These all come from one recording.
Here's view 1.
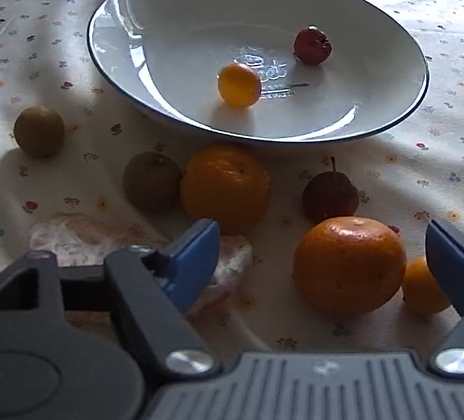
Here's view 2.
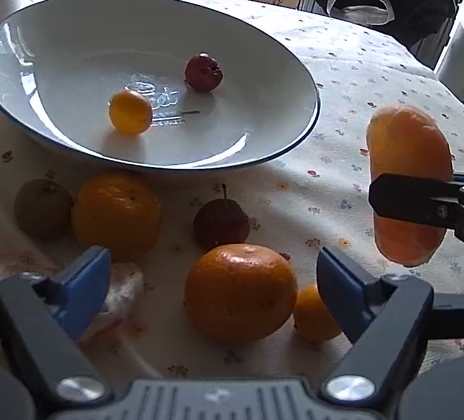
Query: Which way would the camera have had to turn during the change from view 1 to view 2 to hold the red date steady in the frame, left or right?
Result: Left.
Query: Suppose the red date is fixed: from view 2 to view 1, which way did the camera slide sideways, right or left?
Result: Left.
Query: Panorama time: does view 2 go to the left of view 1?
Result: No.
